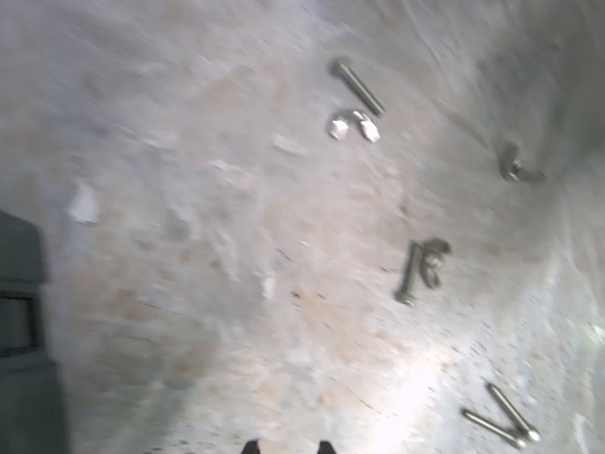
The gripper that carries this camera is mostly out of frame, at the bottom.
How far are the tips of the gripper jaws from the silver screw at (479,421) (inches)? Round it. 6
